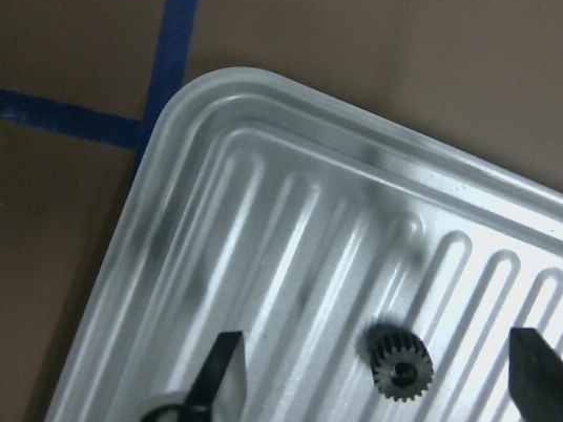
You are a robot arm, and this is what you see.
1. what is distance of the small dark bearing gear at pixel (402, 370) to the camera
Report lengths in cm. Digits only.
17.4
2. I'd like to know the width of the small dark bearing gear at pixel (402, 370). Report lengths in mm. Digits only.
20
